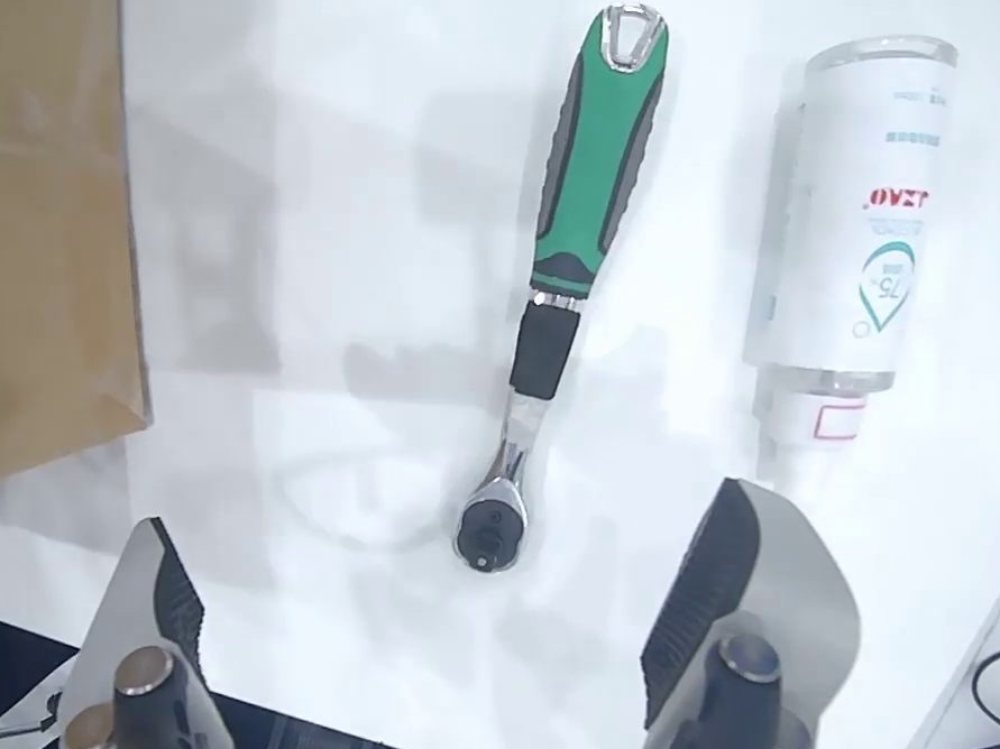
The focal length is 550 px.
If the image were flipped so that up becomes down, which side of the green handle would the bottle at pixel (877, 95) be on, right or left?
right
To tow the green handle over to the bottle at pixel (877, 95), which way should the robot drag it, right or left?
right
